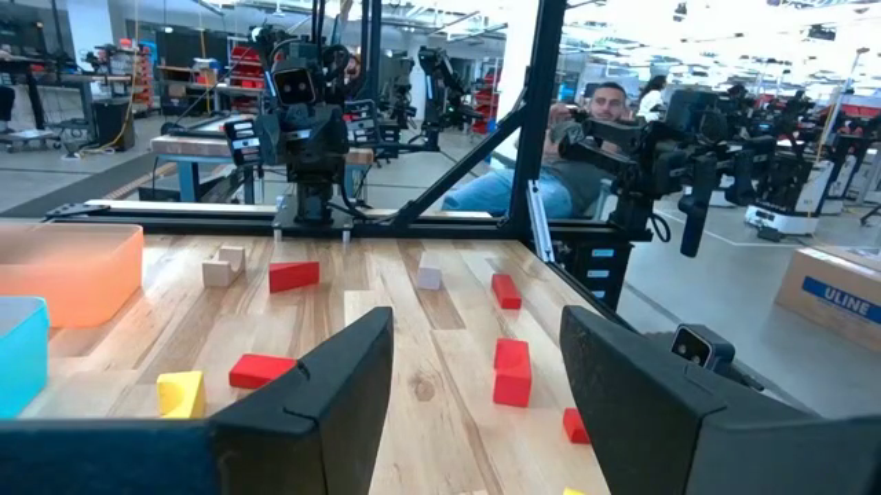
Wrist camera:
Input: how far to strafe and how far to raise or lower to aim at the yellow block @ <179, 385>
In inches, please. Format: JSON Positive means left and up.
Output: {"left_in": 8.0, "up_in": -5.7}
